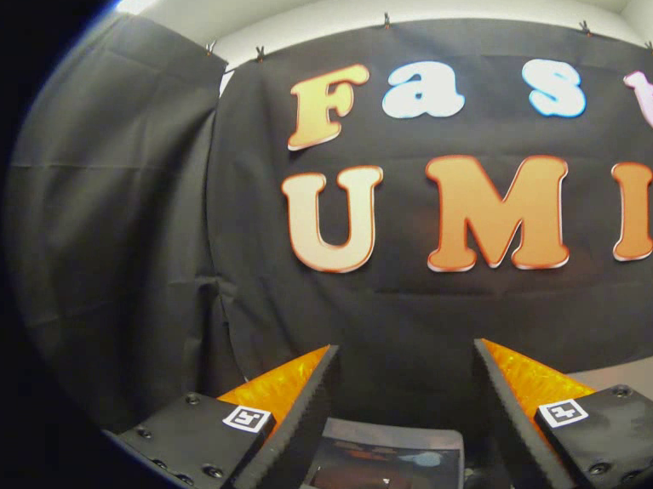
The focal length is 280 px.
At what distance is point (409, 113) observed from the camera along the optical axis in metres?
0.689

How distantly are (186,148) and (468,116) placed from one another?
913mm

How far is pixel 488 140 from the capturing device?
0.586 m

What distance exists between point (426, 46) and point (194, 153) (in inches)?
35.23

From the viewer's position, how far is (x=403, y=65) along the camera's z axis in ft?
2.295

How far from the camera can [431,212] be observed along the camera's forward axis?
25.92 inches

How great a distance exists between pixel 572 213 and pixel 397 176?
0.482m

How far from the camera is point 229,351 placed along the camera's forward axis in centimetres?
91.1

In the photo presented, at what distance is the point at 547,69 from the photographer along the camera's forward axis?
1.564 feet

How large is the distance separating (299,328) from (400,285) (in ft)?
1.322

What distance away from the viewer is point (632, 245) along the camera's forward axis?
1.305ft

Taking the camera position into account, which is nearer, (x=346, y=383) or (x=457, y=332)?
(x=457, y=332)

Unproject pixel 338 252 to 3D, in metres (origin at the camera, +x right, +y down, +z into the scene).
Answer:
(0.033, 0.025, 0.790)

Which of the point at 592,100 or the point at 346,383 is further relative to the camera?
the point at 346,383

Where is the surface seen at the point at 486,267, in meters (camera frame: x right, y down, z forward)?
(0.390, 0.069, 0.606)

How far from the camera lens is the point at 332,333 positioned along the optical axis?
84.3 centimetres
